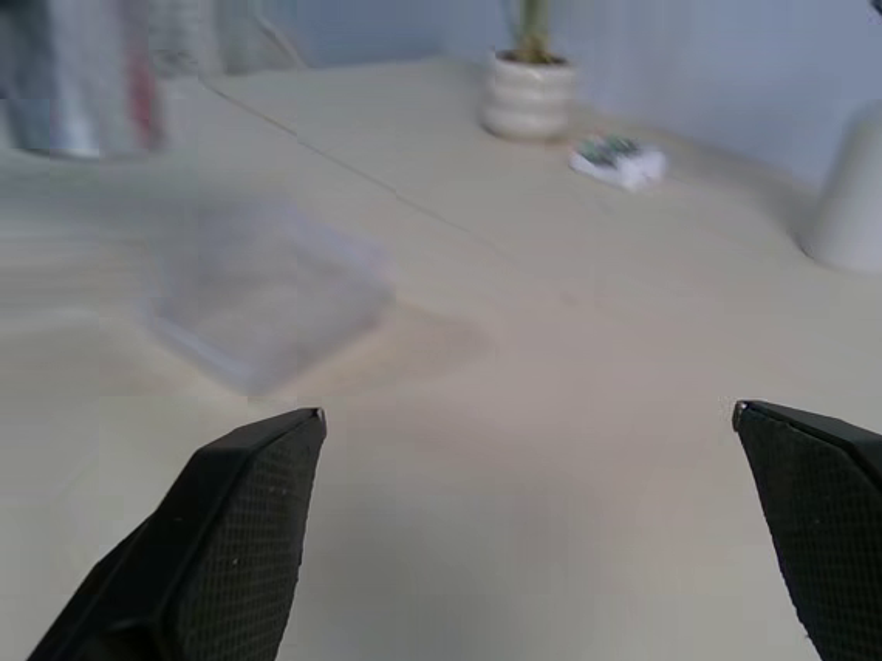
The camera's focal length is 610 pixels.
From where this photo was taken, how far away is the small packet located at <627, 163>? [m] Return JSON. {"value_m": 0.586}
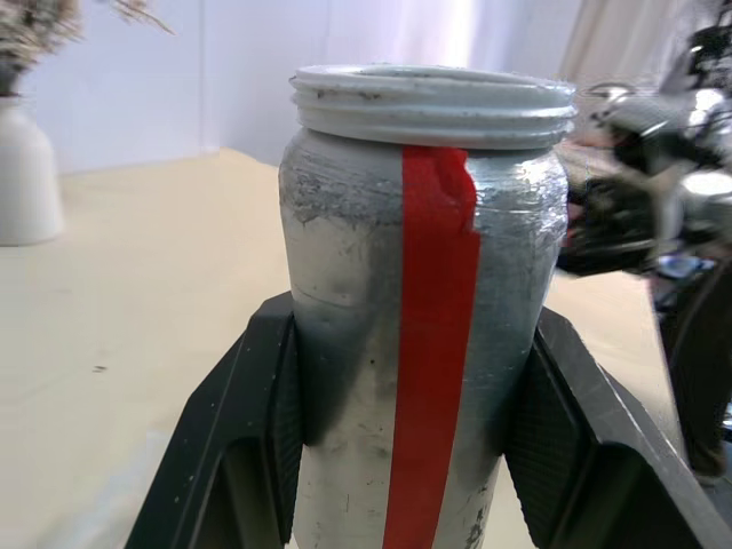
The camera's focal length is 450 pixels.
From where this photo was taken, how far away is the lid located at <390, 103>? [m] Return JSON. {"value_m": 0.057}
